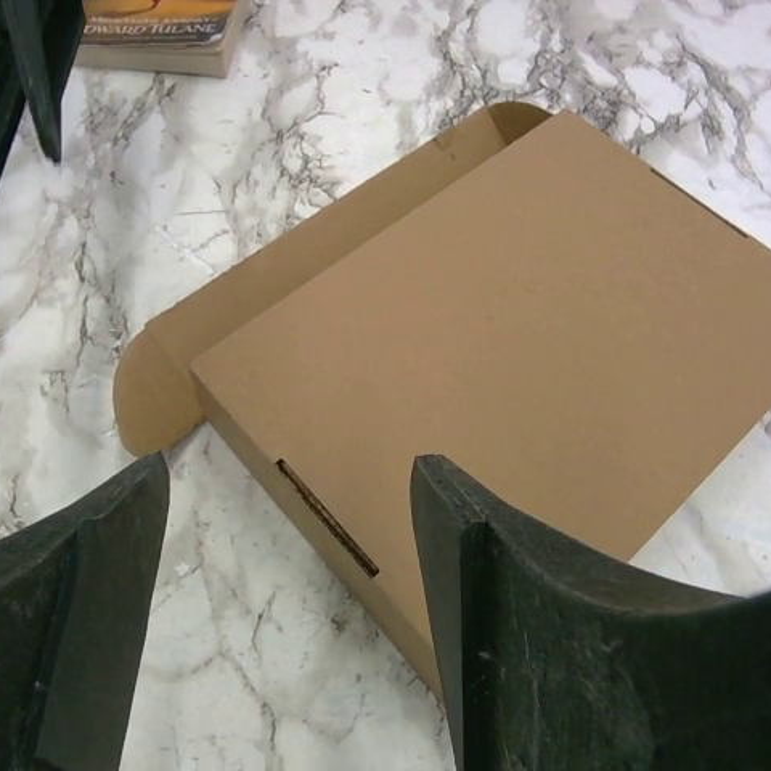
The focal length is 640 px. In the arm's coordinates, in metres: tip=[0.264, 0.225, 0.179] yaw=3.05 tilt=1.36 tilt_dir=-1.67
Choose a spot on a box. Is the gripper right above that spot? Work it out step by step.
Box: at (527, 312)
Going straight down, the gripper lands at: (290, 592)
Error right in the picture ≈ 0.110 m
Error up in the picture ≈ 0.112 m
Picture right, in the arm's axes = (cos(yaw), sin(yaw)) = (cos(3.05), sin(3.05)) = (-0.996, 0.091)
Picture up, in the arm's axes = (-sin(yaw), cos(yaw)) = (-0.091, -0.996)
Move = error right * picture right + error up * picture up = 0.110 * (-0.996, 0.091) + 0.112 * (-0.091, -0.996) = (-0.120, -0.102) m
Goal = tip + move = (0.264, 0.225) + (-0.120, -0.102) = (0.144, 0.123) m
Length of the move = sqrt((-0.120)^2 + (-0.102)^2) = 0.157 m
Lined up (within 0.02 m)? 0.157 >= 0.02, so no
